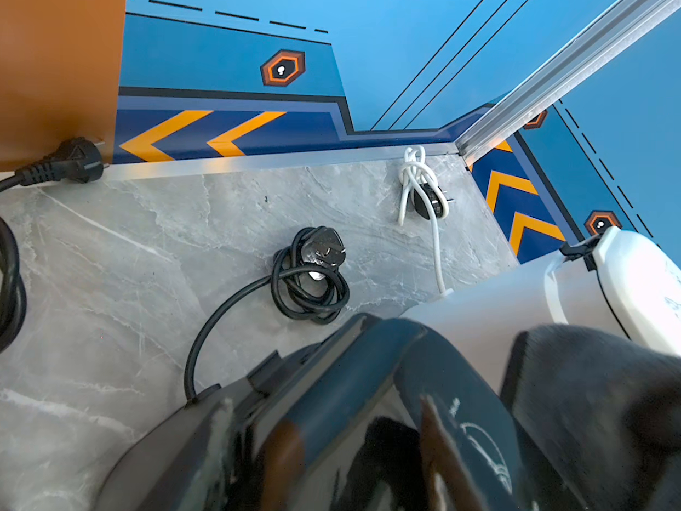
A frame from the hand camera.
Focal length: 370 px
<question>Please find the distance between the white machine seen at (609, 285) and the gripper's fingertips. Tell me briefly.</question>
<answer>Estimated at 22.5 cm.</answer>
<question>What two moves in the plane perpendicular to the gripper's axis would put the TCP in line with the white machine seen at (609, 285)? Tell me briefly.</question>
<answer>It's 17.7 cm right and 5.7 cm down.</answer>
